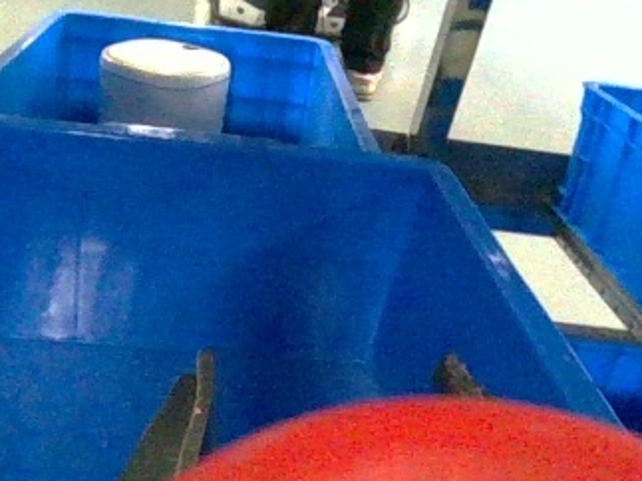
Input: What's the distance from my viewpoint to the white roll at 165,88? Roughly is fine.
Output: Roughly 32 in.
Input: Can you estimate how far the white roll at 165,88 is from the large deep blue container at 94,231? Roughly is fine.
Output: Roughly 12 in.
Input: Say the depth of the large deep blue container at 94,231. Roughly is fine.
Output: Roughly 22 in.
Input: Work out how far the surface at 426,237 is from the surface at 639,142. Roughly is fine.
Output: Roughly 17 in.
